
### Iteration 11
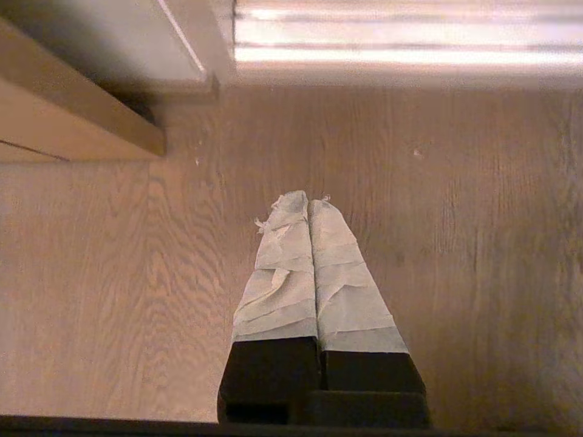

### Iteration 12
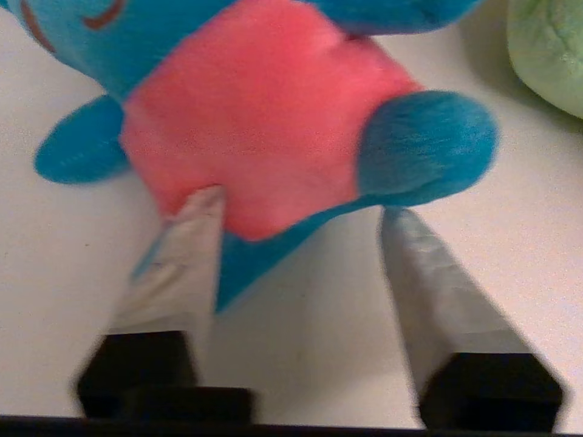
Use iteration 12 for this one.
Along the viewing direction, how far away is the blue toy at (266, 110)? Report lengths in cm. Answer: 12.2 cm
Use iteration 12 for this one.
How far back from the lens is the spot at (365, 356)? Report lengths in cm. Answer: 13.9 cm
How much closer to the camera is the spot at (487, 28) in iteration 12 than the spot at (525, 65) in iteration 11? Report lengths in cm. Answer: 36.0 cm
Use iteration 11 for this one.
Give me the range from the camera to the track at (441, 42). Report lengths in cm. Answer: 56.0 cm
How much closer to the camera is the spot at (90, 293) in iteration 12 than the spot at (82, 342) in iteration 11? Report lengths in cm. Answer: 48.2 cm
